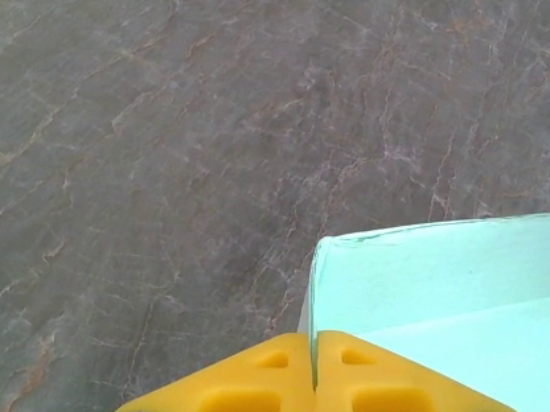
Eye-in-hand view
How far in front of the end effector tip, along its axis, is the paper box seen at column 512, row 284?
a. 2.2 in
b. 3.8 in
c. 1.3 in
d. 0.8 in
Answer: c.
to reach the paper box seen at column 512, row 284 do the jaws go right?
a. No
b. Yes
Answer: b.
